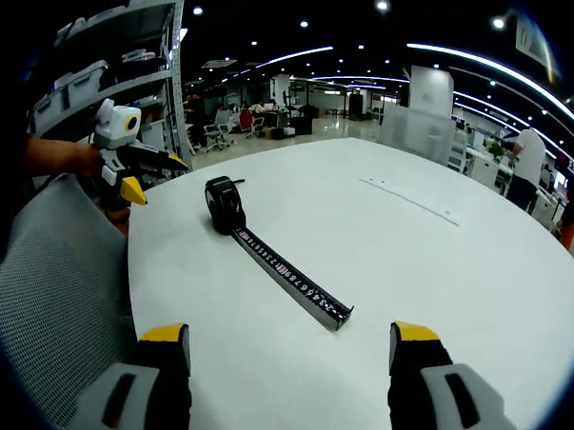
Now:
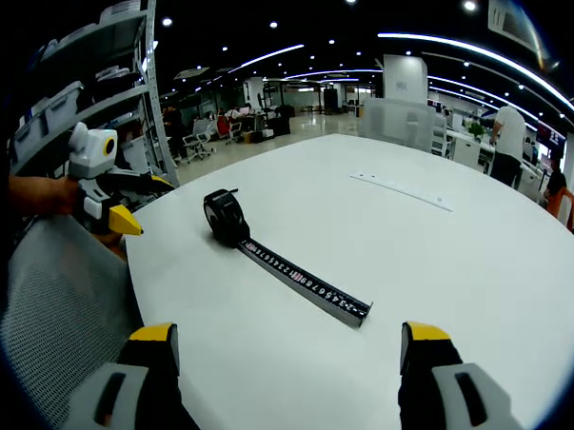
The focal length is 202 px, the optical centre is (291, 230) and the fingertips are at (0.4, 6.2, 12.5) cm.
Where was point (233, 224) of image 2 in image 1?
[230, 212]
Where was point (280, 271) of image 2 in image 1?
[267, 262]
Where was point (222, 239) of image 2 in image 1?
[218, 224]
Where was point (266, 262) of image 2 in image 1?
[255, 251]
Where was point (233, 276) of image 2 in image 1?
[223, 261]
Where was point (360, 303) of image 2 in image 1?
[340, 306]
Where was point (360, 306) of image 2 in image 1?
[340, 308]
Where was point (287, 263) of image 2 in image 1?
[275, 254]
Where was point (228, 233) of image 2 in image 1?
[225, 220]
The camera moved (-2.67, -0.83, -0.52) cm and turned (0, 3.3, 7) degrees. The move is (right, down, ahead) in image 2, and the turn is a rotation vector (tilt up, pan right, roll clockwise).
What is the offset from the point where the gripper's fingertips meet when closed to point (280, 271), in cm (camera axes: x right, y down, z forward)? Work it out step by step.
Match in image 1: (267, 262)
Lens distortion: small
Corrected for the turn = (267, 262) rotated by (0, -3.3, -7) degrees = (259, 266)
Parallax in x = 259 − 280 = -21 px
Pixels from centre = 259 − 291 = -32 px
Depth = (focal length × move right − pixels from centre × move ahead) ÷ parallax = (202 × (-2.67) − (-32) × (-0.52)) ÷ (-21) = (-539.34 − 16.64) ÷ (-21) = -555.98 ÷ (-21) = 26.5 cm
Right of the camera = (x − centre x) × depth ÷ focal length = (280 − 291) × 26.5 ÷ 202 = -1.4 cm
Down from the camera = (y − centre y) × depth ÷ focal length = (271 − 230) × 26.5 ÷ 202 = 5.4 cm
Offset = (right, down, depth) − fingertips = (-1.4, 5.4, 26.5) − (0.4, 6.2, 12.5) = (-1.8, -0.8, 14.0) cm
Is that point where the fingertips would close? no
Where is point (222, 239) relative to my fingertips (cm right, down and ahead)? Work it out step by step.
Match in image 1: (218, 224)
Lens distortion: small
Corrected for the turn = (218, 224) rotated by (0, -3.3, -7) degrees = (204, 234)
Parallax in x = 204 − 222 = -18 px
Pixels from centre = 204 − 291 = -87 px
Depth = (focal length × move right − pixels from centre × move ahead) ÷ parallax = (202 × (-2.67) − (-87) × (-0.52)) ÷ (-18) = (-539.34 − 45.24) ÷ (-18) = -584.58 ÷ (-18) = 32.5 cm
Right of the camera ≈ -11.6 cm
Down from the camera ≈ 1.4 cm
Offset = (right, down, depth) − fingertips = (-11.6, 1.4, 32.5) − (0.4, 6.2, 12.5) = (-12.0, -4.8, 20.0) cm
Is that point where the fingertips would close? no
